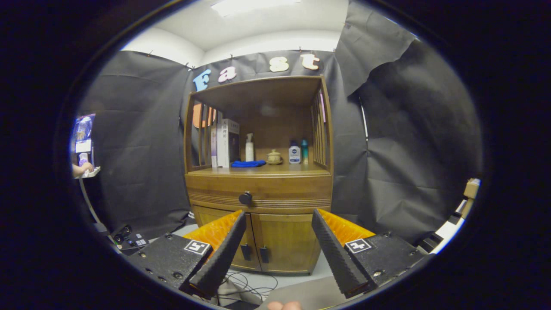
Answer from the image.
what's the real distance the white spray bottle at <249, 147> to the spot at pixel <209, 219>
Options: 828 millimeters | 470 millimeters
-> 470 millimeters
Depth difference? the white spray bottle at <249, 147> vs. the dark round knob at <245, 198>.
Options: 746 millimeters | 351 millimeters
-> 351 millimeters
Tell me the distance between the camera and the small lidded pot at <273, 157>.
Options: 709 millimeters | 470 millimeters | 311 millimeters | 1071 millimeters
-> 709 millimeters
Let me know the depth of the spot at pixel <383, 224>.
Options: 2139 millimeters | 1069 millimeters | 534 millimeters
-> 534 millimeters
